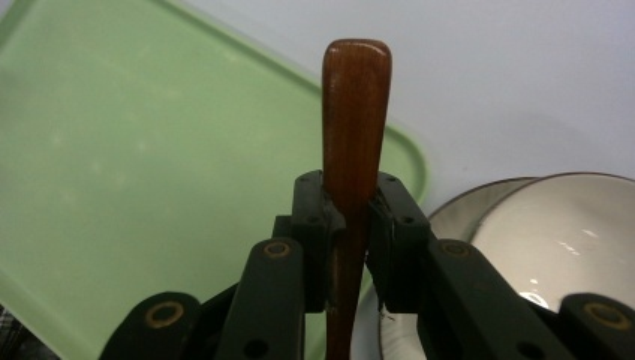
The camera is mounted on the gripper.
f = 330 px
What's the range from the camera to the spot at pixel x=444, y=101?
(A) 0.459 m (B) 0.229 m
-> B
How far apart, point to point, are the spot at pixel x=441, y=281 and the spot at pixel x=503, y=104?
(A) 0.041 m (B) 0.203 m (C) 0.070 m (D) 0.119 m
-> B
Please report how much more distance separates the camera from the spot at pixel x=421, y=111 than from the spot at pixel x=536, y=284.
(A) 0.130 m (B) 0.060 m
-> B
For the spot at pixel x=503, y=104 and the spot at pixel x=441, y=281, how much farther from the camera is the first?
(A) 0.240 m (B) 0.158 m
-> B
Need depth of the spot at pixel x=432, y=143 from the camera.
(A) 0.056 m (B) 0.227 m (C) 0.113 m (D) 0.456 m
-> B
I want to know how far the spot at pixel x=462, y=48 is from the camera.
(A) 0.467 m (B) 0.115 m (C) 0.232 m (D) 0.057 m
-> C
Tell me the distance between the spot at pixel x=421, y=111 and the spot at pixel x=432, y=143. (in m)
-> 0.024 m.
